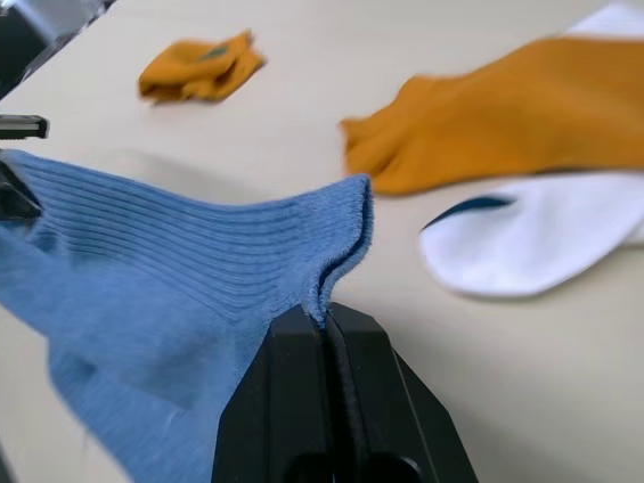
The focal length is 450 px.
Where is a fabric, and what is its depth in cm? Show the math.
Position in the image: (195, 68)
Opposite edges: (139, 78), (264, 61)
Span in pixels = √((264 - 139)² + (78 - 61)²) = 126 px
Physical span ≈ 12.0 cm
Depth = focal length · physical span / span in pixels = 450 · 12.0 / 126 = 42.9 cm
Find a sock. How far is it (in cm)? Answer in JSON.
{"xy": [516, 239], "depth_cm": 20.4}
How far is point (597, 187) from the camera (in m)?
0.199
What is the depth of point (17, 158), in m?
0.191
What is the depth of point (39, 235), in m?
0.196
